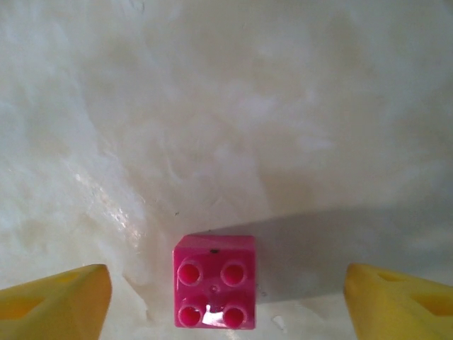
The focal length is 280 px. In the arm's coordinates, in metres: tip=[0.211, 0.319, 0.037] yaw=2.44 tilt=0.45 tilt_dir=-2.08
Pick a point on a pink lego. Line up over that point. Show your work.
Pink lego: at (214, 269)
Spot straight below the gripper: (230, 270)
Gap right in the picture ≈ -0.007 m
Gap up in the picture ≈ -0.002 m
Picture right, in the arm's axes = (cos(yaw), sin(yaw)) = (cos(2.44), sin(2.44)) = (-0.764, 0.645)
Picture up, in the arm's axes = (-sin(yaw), cos(yaw)) = (-0.645, -0.764)
Move = gap right × picture right + gap up × picture up = -0.007 × (-0.764, 0.645) + (-0.002) × (-0.645, -0.764) = (0.007, -0.003) m
New position = tip + move = (0.211, 0.319) + (0.007, -0.003) = (0.218, 0.316) m
Length of the move = √(0.007² + (-0.003)²) = 0.008 m
Lined up already (within 0.02 m)? 0.008 < 0.02, so yes
